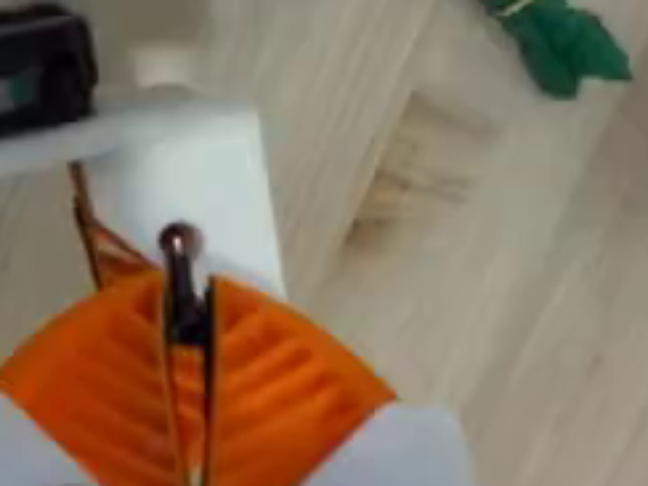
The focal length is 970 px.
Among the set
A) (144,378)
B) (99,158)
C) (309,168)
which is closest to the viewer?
(144,378)

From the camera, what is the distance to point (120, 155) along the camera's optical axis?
0.201 metres

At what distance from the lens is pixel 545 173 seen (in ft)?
1.495

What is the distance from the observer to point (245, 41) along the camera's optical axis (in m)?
0.392

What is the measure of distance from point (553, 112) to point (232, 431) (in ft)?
1.060

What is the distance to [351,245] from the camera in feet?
1.413

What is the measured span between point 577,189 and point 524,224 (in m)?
0.029

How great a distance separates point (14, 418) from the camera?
0.498ft

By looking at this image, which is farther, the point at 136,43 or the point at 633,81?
the point at 633,81

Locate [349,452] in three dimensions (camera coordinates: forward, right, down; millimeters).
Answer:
(155, 4, 33)

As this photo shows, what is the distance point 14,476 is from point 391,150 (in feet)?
1.000

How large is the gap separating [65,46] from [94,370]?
0.063 m

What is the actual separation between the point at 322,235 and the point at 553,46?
12.2 centimetres

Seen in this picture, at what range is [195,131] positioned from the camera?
0.675 feet

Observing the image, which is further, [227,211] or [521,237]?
[521,237]

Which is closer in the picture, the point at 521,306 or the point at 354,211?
the point at 354,211

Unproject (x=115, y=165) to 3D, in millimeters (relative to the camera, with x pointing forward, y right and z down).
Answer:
(203, -44, -17)

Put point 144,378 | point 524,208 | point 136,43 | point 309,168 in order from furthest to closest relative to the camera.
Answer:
point 524,208 → point 309,168 → point 136,43 → point 144,378

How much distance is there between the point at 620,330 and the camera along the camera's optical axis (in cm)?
49.0

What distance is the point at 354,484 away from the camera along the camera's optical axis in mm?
148

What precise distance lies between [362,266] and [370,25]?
0.103m

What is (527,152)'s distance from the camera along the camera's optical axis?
1.476 ft

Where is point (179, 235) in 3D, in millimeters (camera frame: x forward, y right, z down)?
(209, -32, -2)
